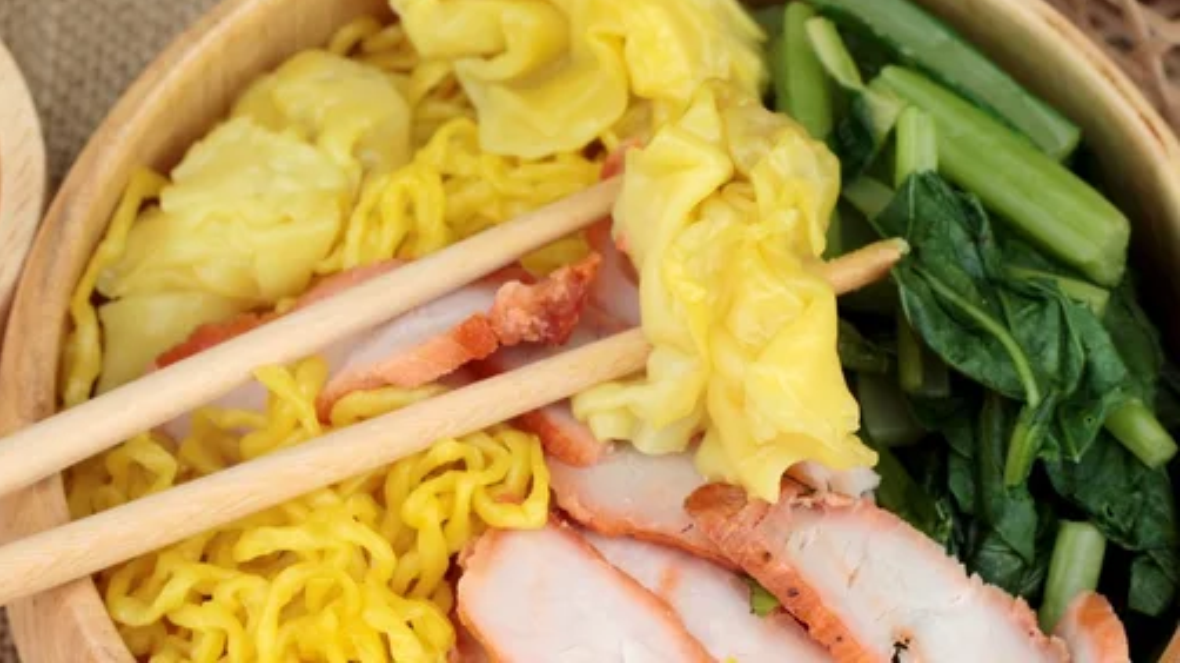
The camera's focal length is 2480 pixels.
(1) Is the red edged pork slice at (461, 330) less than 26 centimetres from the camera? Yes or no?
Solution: No.
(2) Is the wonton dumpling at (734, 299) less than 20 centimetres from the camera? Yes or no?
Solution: No.
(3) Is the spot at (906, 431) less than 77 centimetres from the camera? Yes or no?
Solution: Yes.
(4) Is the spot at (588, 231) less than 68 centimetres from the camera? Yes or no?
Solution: Yes.
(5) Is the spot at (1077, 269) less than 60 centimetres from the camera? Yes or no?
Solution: Yes.
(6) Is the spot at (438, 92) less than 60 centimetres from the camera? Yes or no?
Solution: Yes.
